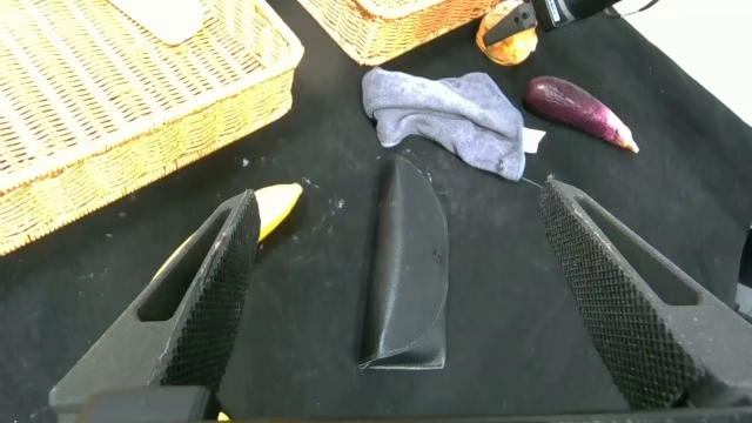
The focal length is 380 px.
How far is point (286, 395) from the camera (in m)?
0.262
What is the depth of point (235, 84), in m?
0.286
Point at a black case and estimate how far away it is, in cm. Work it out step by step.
Location: (409, 276)
Opposite edges: (401, 369), (422, 170)
Size in the image = √((422 - 401)² + (369 - 170)²) = 200 px
Physical size ≈ 16.7 cm
Depth = focal length · physical size / size in the image = 380 · 16.7 / 200 = 31.7 cm
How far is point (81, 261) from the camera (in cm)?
26.4
